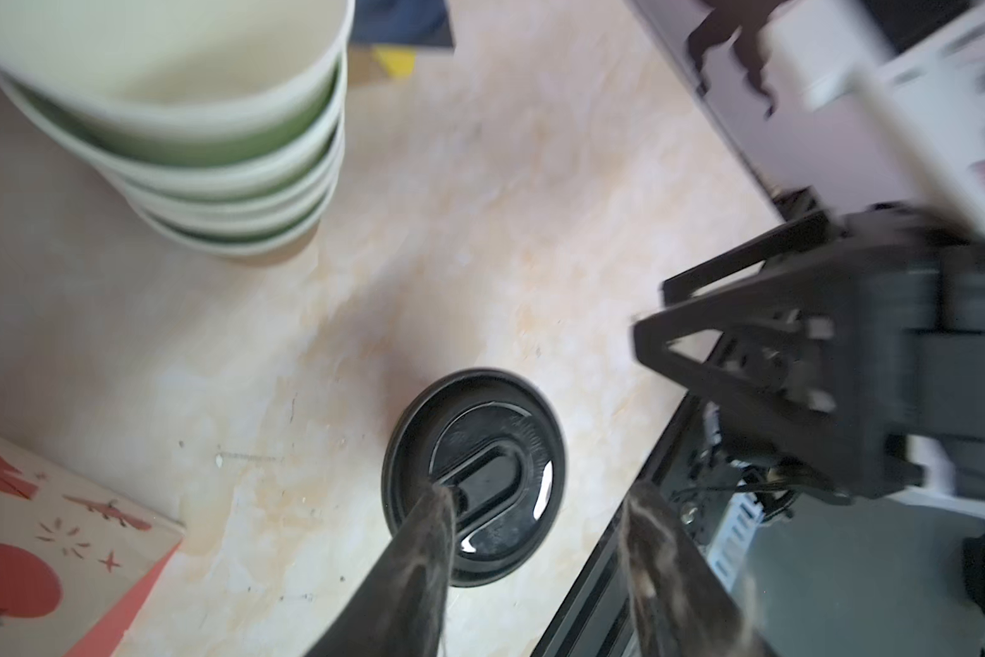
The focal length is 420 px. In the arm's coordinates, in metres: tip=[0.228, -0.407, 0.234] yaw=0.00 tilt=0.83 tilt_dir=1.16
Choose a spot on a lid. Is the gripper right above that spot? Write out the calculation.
Lid: pixel (477, 438)
Where the gripper would land: (437, 462)
Error right in the picture ≈ 0.018 m
Error up in the picture ≈ 0.009 m
Picture right, in the arm's axes = (cos(yaw), sin(yaw)) = (cos(0.00), sin(0.00)) = (1.000, 0.000)
Picture up, in the arm's axes = (-sin(yaw), cos(yaw)) = (0.000, 1.000)
Move = error right * picture right + error up * picture up = 0.018 * (1.000, 0.000) + 0.009 * (0.000, 1.000) = (0.018, 0.009) m
Target = tip + move = (0.228, -0.407) + (0.018, 0.009) = (0.246, -0.398) m
Distance to move = sqrt(0.018^2 + 0.009^2) = 0.02012 m
Lined up (within 0.02 m)? 0.02012 >= 0.02, so no
